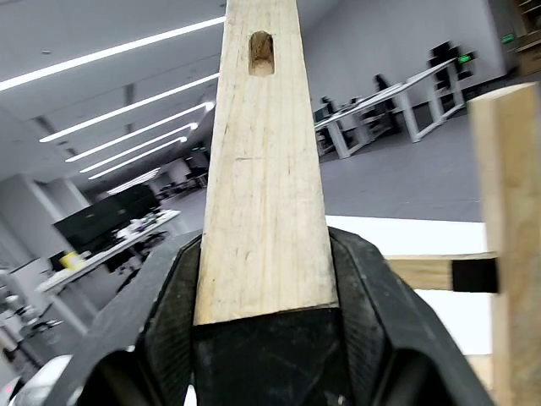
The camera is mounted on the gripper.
Compared with point (x=240, y=80), is point (x=340, y=334) farther from the camera?
no
the depth at point (x=292, y=343) (centimetres)? Just the number.
6.7
Can you see whether point (x=272, y=198) or point (x=268, y=35) is farther from the camera?
point (x=268, y=35)
Check whether the distance from the camera to point (x=270, y=259) is below 5 cm.
no
